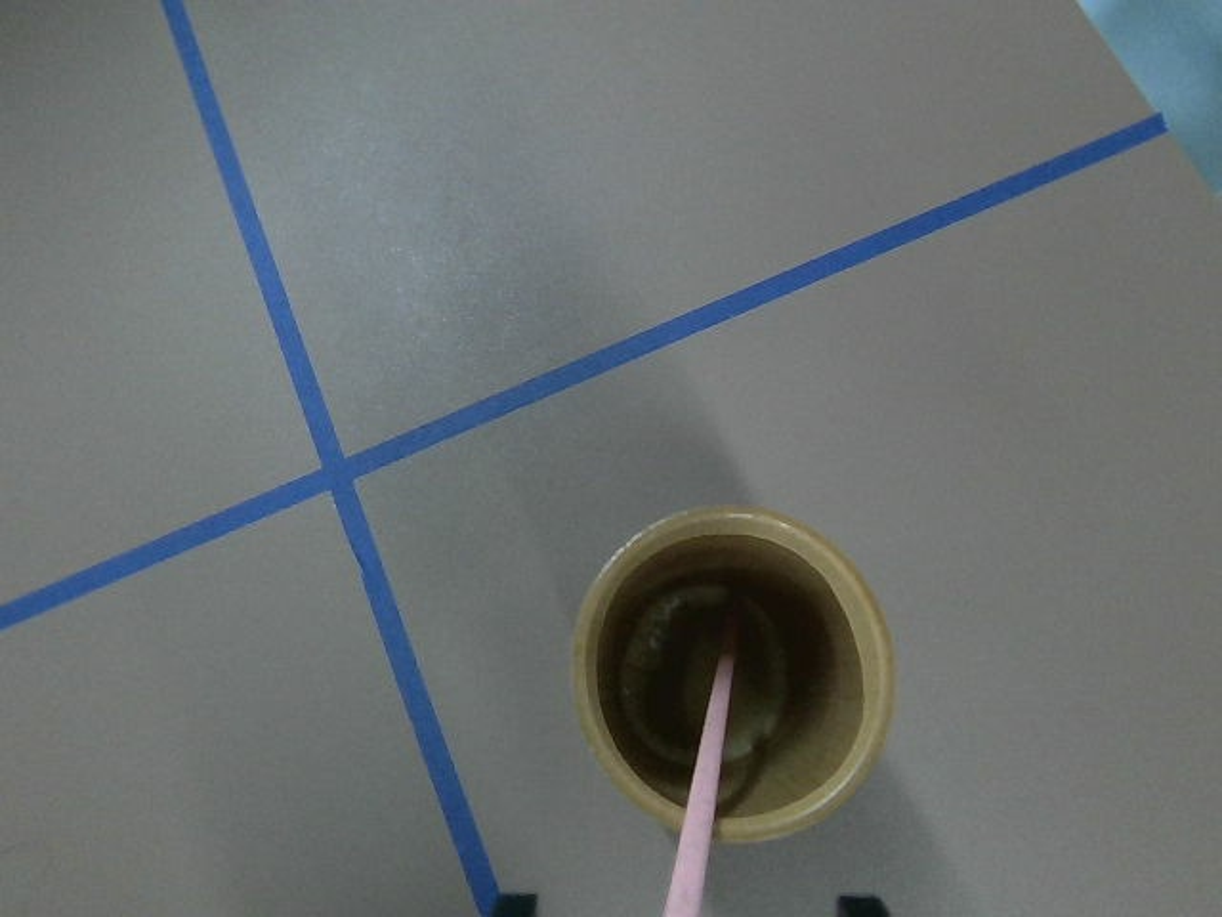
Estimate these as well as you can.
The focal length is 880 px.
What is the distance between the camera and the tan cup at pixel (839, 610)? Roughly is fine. I'd say 0.24 m.
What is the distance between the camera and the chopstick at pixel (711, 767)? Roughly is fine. I'd say 0.23 m.
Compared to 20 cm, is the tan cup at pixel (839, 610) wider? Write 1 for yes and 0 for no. 0
